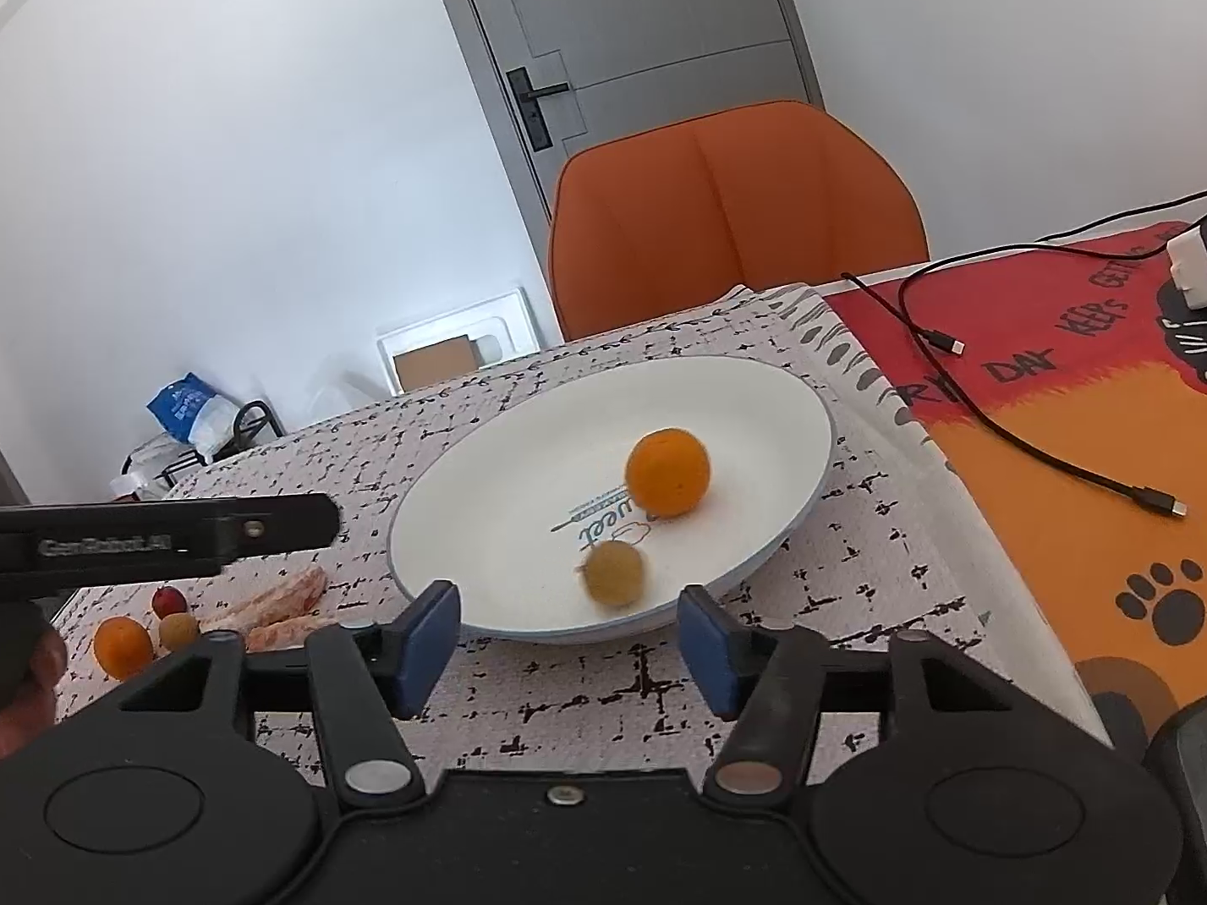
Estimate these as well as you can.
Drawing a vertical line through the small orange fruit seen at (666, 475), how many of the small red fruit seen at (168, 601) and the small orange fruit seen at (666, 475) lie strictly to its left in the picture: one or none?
one

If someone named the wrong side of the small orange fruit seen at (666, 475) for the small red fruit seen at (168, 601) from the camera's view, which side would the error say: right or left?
right

